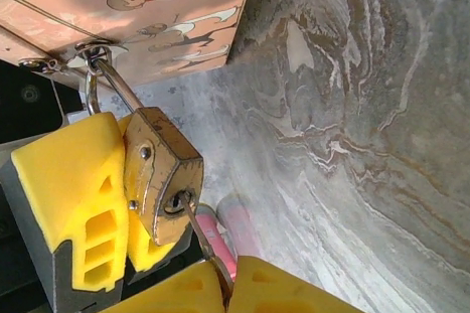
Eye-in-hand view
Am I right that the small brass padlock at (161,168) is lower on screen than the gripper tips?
no
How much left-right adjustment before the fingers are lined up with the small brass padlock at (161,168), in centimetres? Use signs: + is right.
-1.6
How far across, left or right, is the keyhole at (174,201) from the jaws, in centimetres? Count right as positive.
-1.3
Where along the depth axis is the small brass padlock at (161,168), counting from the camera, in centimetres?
9.8
